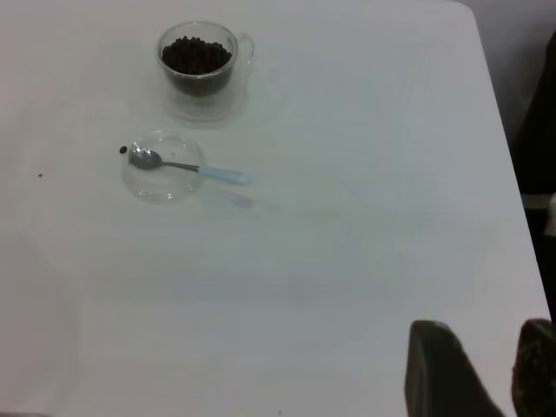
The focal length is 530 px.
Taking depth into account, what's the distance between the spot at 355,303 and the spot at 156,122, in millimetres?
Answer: Approximately 301 mm
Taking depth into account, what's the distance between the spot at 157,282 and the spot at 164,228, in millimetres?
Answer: Approximately 60 mm
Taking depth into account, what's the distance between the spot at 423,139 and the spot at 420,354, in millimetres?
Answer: Approximately 529 mm
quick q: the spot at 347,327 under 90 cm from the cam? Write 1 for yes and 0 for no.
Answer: 1
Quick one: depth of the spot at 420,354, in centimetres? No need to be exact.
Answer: Approximately 11 cm
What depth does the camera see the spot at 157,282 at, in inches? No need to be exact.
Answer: Approximately 20 in
